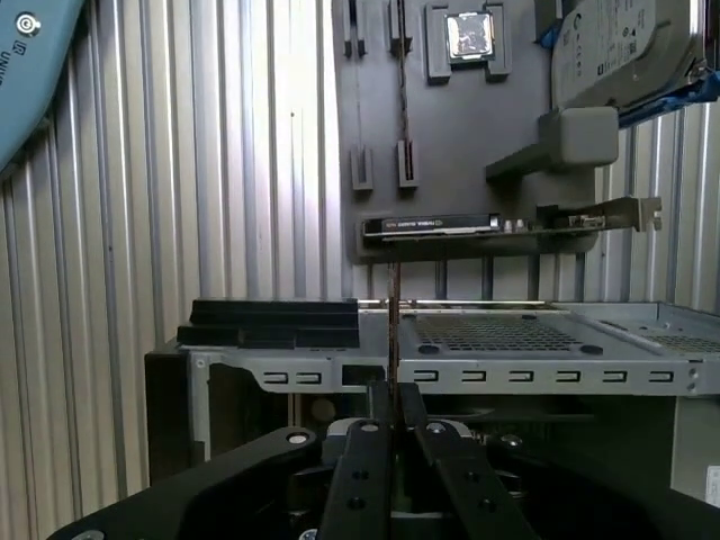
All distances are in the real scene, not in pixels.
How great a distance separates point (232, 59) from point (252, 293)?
19.0 cm

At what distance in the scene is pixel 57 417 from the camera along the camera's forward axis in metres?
0.382

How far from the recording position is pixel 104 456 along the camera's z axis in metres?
0.385

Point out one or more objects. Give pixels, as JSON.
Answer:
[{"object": "ram", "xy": [393, 321]}]

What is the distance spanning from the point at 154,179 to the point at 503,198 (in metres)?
0.287

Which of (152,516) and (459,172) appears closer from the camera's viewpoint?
(152,516)

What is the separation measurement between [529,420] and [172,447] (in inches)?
6.88

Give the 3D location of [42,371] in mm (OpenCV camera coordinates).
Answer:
(-274, 83, 378)

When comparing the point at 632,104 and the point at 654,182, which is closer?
the point at 632,104

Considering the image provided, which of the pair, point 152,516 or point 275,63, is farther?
point 275,63

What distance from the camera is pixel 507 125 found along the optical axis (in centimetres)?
35.6

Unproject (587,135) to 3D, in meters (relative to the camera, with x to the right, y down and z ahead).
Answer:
(0.115, -0.071, 0.224)

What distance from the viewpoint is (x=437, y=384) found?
0.670 feet

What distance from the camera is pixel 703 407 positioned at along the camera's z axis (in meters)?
0.223

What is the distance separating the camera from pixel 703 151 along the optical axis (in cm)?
36.5

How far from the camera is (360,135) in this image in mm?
356

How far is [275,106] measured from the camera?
359mm

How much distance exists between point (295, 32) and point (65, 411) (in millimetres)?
374
